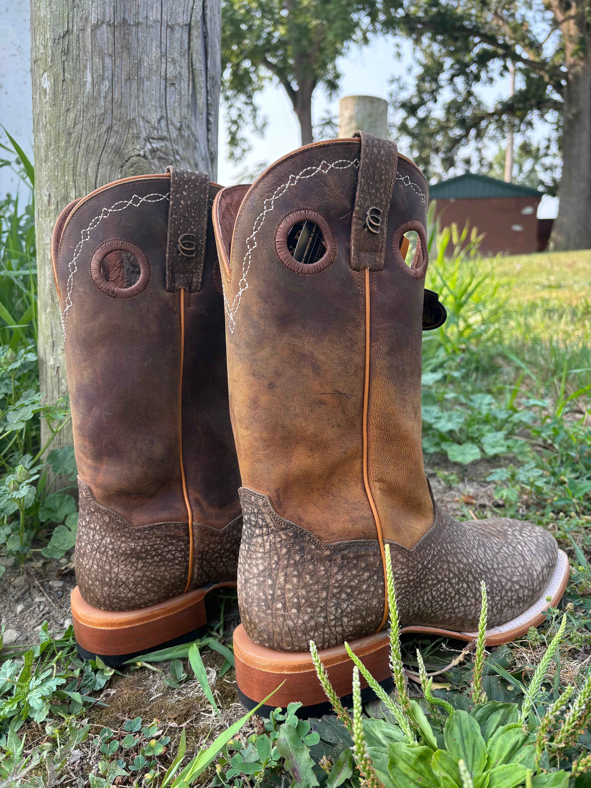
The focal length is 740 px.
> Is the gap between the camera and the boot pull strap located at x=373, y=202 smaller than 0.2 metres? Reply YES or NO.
NO
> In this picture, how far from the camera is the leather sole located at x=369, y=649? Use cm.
About 45.6 centimetres from the camera.
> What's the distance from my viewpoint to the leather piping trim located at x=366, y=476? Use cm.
Somewhere near 46.3 centimetres.
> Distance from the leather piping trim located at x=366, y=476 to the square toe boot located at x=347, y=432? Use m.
The distance is about 0.031 metres.
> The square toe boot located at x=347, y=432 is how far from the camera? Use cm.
Roughly 45.7 centimetres.
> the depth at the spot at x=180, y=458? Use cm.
It's about 53.5 centimetres away.
